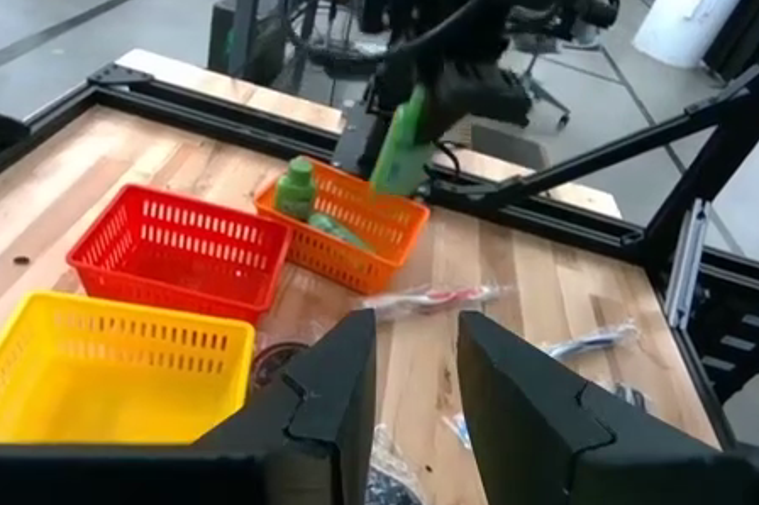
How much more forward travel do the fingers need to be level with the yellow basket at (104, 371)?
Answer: 24.1 cm
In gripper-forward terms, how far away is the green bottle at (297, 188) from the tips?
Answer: 39.5 cm
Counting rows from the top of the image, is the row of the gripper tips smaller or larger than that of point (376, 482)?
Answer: smaller
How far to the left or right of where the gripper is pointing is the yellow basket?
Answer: 19.9 cm left
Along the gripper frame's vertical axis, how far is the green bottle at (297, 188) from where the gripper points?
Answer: 6.5 cm down
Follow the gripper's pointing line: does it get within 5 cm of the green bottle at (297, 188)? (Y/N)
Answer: N
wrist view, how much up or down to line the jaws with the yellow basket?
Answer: 16.2 cm down
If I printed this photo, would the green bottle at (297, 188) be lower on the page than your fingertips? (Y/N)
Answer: N
